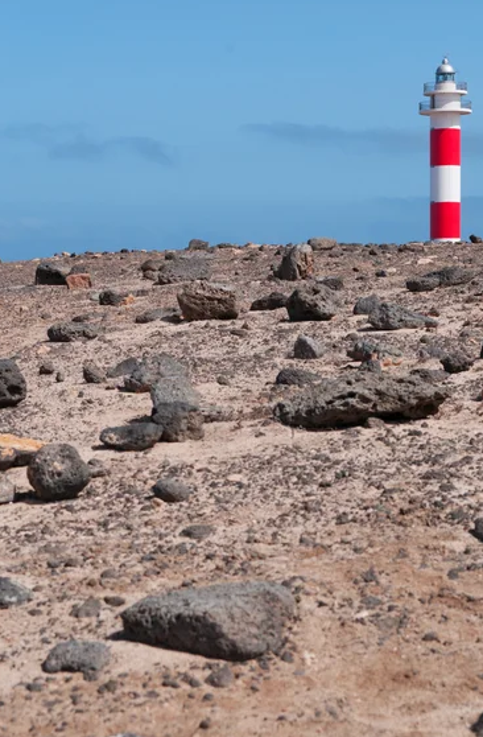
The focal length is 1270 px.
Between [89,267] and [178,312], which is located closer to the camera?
[178,312]

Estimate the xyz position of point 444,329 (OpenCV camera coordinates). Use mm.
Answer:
(2146, -412, 13404)

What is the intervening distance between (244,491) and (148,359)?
12.7ft

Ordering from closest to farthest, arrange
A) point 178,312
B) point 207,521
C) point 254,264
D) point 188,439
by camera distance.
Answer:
1. point 207,521
2. point 188,439
3. point 178,312
4. point 254,264

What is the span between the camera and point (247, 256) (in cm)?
2119

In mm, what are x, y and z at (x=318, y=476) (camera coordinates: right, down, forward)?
(515, 717, 8443)

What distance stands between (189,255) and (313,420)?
12.5 metres

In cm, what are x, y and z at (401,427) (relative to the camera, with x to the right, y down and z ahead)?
(120, 44, 944)

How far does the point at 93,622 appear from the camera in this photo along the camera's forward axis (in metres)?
6.40

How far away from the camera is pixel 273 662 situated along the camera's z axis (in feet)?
19.2

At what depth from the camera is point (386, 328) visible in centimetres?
1355

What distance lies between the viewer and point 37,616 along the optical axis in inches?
257

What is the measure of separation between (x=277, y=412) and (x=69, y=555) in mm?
2790

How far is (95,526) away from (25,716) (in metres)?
2.48

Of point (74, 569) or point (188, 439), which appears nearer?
point (74, 569)

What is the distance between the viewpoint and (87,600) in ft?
21.7

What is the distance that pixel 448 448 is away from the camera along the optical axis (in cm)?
883

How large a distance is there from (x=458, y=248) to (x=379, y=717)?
1604 cm

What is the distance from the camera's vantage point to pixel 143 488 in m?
8.50

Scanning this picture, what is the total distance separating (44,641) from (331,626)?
141 centimetres

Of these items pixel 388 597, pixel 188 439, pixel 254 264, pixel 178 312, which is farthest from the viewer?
pixel 254 264

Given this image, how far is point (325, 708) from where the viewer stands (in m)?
5.40

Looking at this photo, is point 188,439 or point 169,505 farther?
point 188,439
